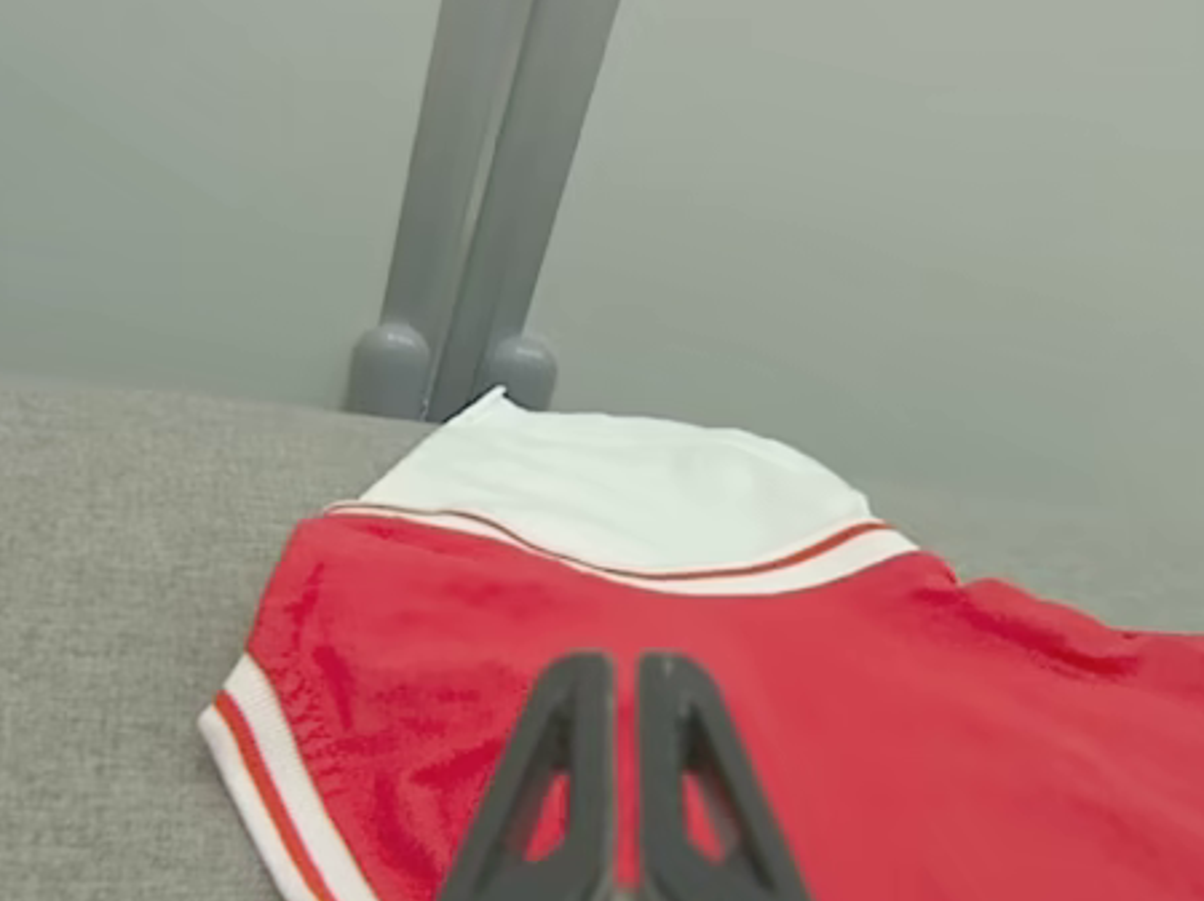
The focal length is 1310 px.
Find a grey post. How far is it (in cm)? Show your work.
Position in the image: (525, 25)
Endpoints: (433, 37), (597, 75)
Apparent span = √((597 − 433)² + (75 − 37)²) = 168 px
Physical span ≈ 7.8 cm
Distance = focal length × physical span / apparent span = 1310 × 7.8 / 168 = 60.8 cm
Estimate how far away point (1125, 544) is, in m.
0.440
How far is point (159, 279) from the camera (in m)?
0.627
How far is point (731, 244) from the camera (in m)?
0.686
